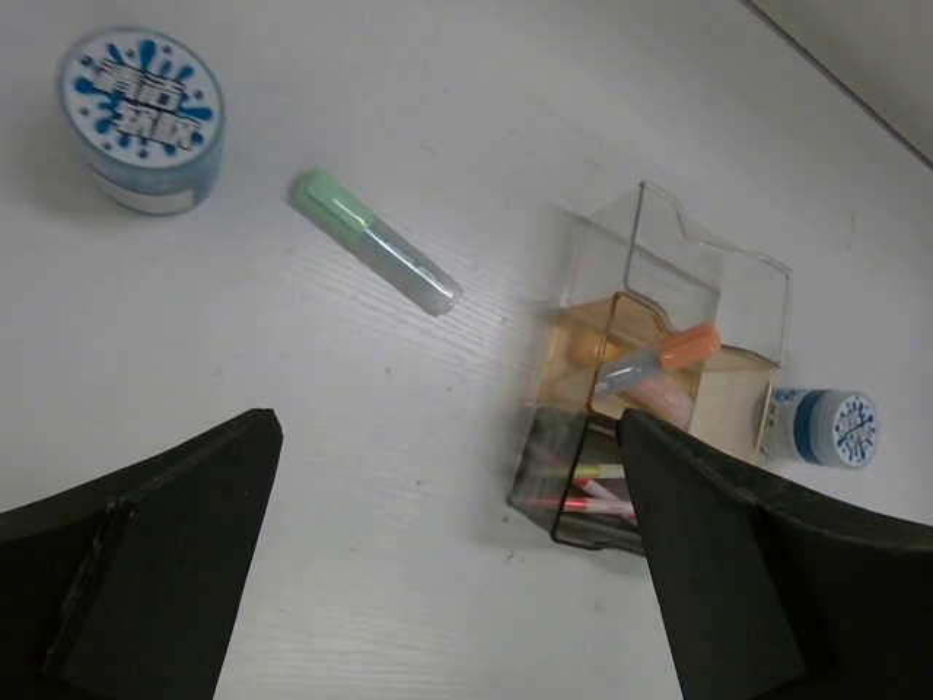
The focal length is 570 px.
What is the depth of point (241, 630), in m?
0.316
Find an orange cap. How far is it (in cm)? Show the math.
Pixel: (691, 346)
Edge pixels: (659, 359), (717, 335)
Size in pixels = sqrt((717 - 659)^2 + (359 - 335)^2) = 63 px
True size ≈ 4.3 cm
Depth = focal length * true size / size in pixels = 570 * 4.3 / 63 = 38.9 cm
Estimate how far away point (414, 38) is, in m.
0.369
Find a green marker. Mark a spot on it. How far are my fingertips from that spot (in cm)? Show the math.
Where the fingertips would meet: pixel (448, 420), depth ≈ 14.9 cm
Green marker: pixel (328, 204), depth ≈ 32.6 cm
Ahead = object depth - fingertip depth = 32.6 - 14.9 = 17.7 cm
Right of the fingertips ≈ -7.5 cm
Down from the fingertips ≈ -10.4 cm
Total distance = sqrt(ahead^2 + right^2 + down^2) = sqrt(17.7^2 + (-7.5)^2 + (-10.4)^2) = 21.9 cm
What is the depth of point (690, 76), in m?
0.478
